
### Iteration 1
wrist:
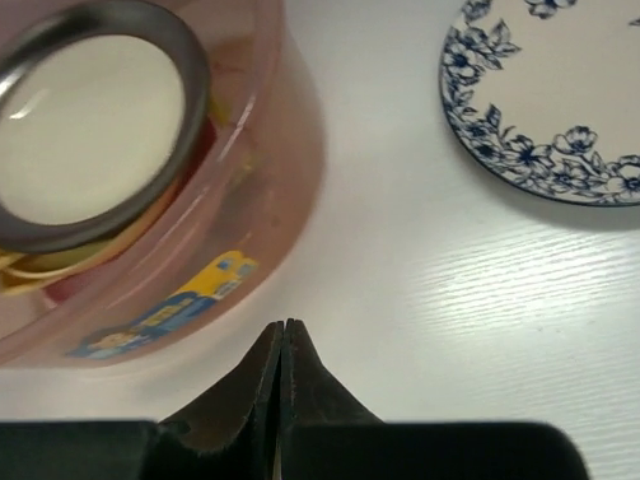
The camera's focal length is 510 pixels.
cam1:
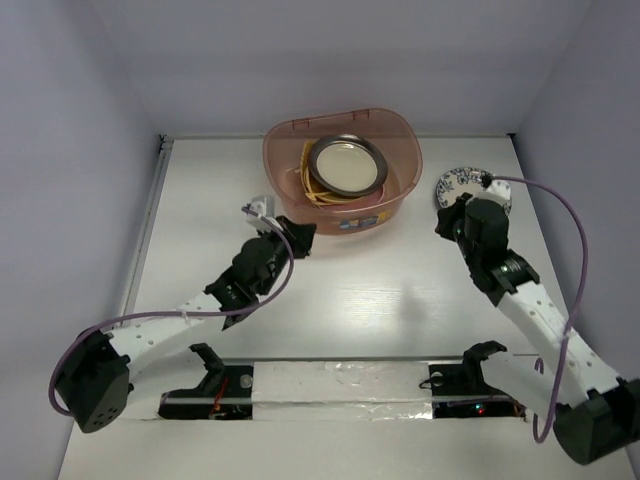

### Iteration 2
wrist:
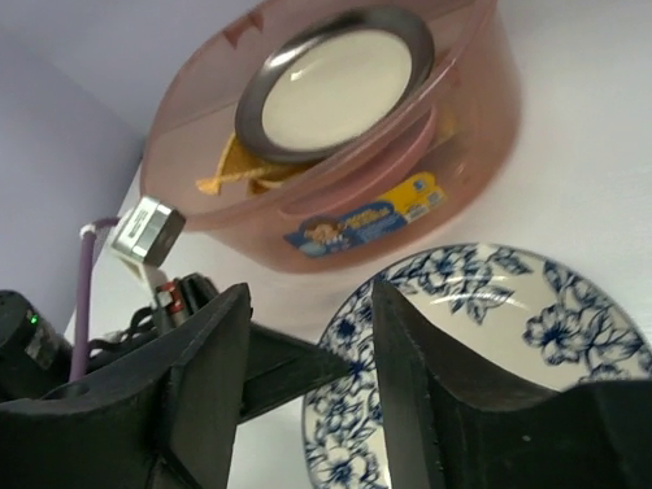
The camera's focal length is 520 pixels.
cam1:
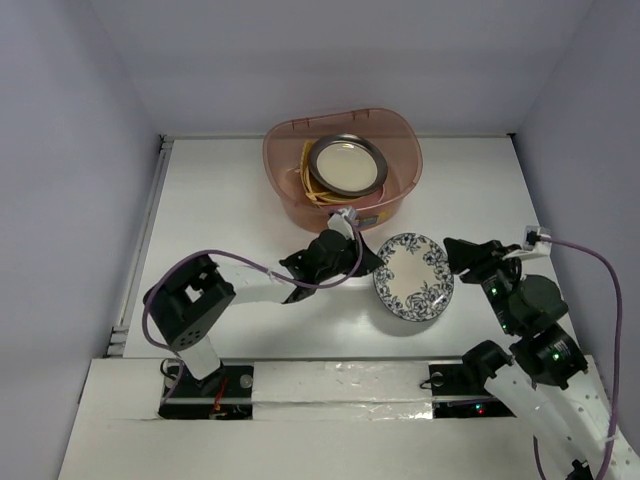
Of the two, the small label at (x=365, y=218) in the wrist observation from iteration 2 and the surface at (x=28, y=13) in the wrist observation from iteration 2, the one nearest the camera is the small label at (x=365, y=218) in the wrist observation from iteration 2.
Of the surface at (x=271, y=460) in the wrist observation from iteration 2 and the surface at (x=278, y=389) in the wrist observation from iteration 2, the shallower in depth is the surface at (x=278, y=389) in the wrist observation from iteration 2.
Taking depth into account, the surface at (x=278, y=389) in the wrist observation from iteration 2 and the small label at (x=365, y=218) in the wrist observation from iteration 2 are seventeen centimetres apart.
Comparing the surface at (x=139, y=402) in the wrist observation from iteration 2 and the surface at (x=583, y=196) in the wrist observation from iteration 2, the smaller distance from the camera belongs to the surface at (x=139, y=402) in the wrist observation from iteration 2.
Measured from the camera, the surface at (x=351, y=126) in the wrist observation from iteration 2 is forty-eight centimetres away.
